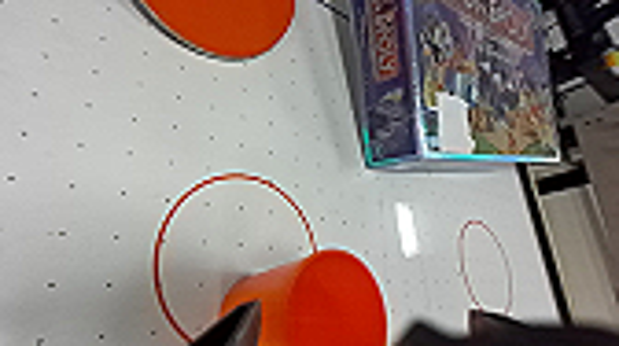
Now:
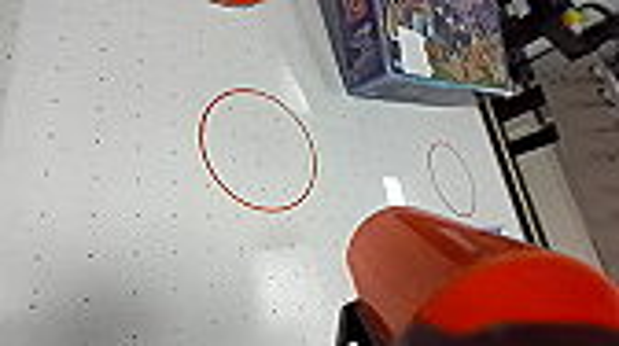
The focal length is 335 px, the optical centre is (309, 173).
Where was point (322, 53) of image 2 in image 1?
[339, 115]
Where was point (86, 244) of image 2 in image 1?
out of view
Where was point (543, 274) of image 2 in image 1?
out of view
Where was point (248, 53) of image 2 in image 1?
[242, 122]
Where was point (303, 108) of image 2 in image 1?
[309, 193]
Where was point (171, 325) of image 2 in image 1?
out of view
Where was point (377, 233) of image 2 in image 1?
out of view
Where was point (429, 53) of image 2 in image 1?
[471, 122]
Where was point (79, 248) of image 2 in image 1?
out of view
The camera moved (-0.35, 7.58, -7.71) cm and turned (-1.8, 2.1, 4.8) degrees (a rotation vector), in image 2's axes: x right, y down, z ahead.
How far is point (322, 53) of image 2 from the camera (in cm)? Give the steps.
In image 1: (339, 115)
Lens distortion: small
Without the rotation = (339, 115) rotated by (1.8, -2.1, -4.8) degrees = (321, 102)
Shift in y = 102 - 53 = 49 px
Pixels from centre = 102 - 173 = -71 px
Depth = (focal length · move down - pixels from centre · move ahead) / shift = (335 · 7.58 - (-71) · (-7.71)) / 49 = (2539.3 - 547.41) / 49 = 1991.89 / 49 = 40.7 cm
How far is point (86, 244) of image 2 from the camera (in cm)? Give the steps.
In image 1: out of view, so can't triangulate
Depth by eye ≈ 19.7 cm
